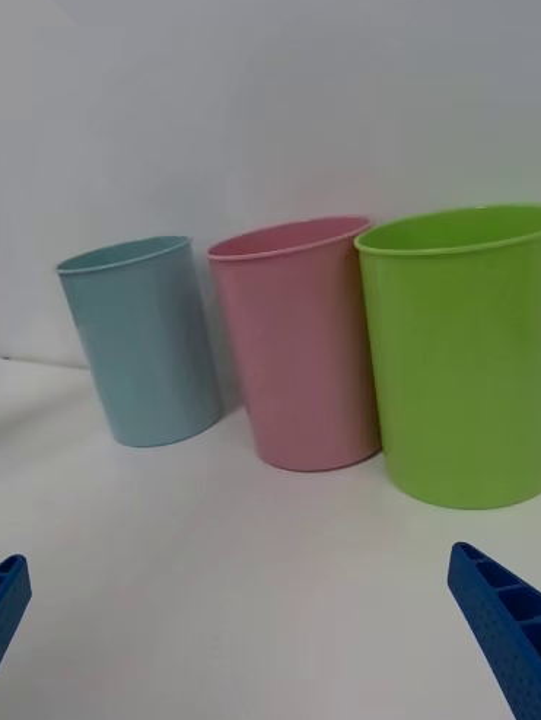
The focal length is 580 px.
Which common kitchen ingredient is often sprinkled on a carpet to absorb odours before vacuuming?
Baking soda
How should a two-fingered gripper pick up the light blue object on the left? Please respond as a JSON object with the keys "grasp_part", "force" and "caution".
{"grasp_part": "rim and side wall", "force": "gentle", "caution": "avoid squeezing hard enough to deform the wall"}
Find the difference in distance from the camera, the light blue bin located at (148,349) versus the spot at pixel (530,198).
0.134 m.
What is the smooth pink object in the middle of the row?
An open-topped bin or cup-like container
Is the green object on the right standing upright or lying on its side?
Standing upright
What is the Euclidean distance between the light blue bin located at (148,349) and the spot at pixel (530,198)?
0.381 m.
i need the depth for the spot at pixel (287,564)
0.444 m.
